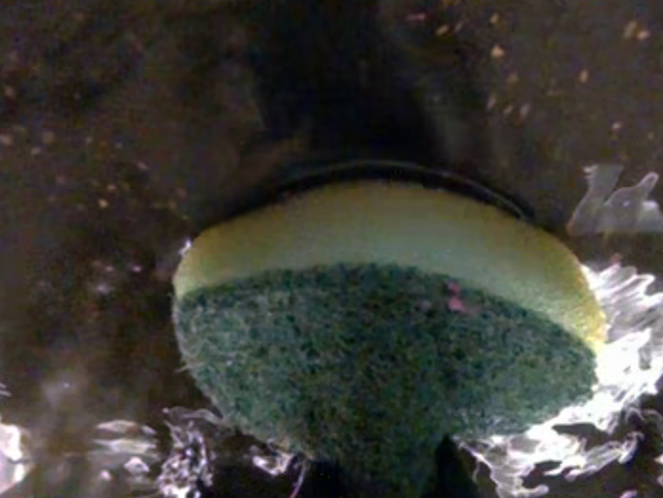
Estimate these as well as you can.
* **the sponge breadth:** 2.0 in
